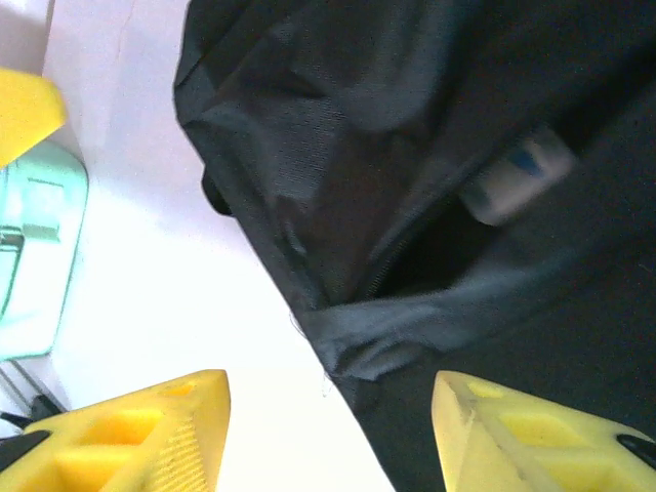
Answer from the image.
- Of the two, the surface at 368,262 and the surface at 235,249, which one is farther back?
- From the camera's viewpoint, the farther of the surface at 368,262 and the surface at 235,249 is the surface at 235,249.
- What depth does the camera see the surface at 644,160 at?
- The range from the camera to the surface at 644,160 is 13.4 centimeters.
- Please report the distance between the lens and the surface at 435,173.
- The distance from the camera to the surface at 435,173 is 15.0 centimeters.
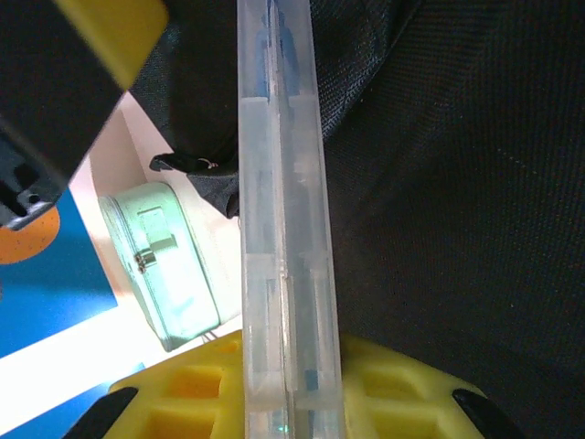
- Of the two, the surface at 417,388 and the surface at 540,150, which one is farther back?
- From the camera's viewpoint, the farther of the surface at 417,388 and the surface at 540,150 is the surface at 540,150.
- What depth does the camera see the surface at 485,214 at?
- The range from the camera to the surface at 485,214 is 13.3 centimeters.
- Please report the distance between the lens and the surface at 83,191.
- The distance from the camera to the surface at 83,191 is 66.4 centimeters.
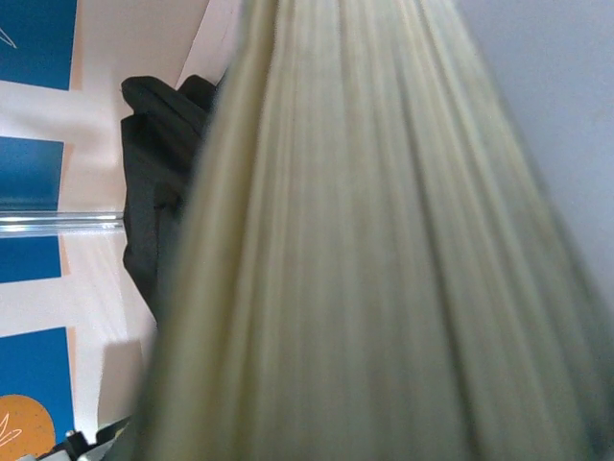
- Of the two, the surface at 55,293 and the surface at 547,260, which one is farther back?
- From the camera's viewpoint, the farther of the surface at 55,293 and the surface at 547,260 is the surface at 55,293.
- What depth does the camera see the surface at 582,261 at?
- The range from the camera to the surface at 582,261 is 15.6 centimeters.
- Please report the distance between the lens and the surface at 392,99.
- The distance from the camera to the surface at 392,99 is 19.8 centimeters.
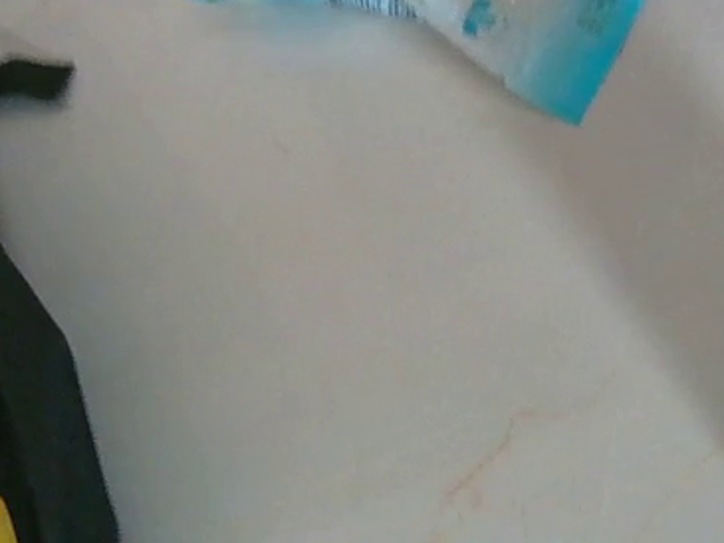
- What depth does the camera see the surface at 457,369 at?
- The range from the camera to the surface at 457,369 is 22.7 centimeters.
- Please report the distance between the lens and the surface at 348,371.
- The distance from the camera to the surface at 348,371 is 23.2 centimeters.
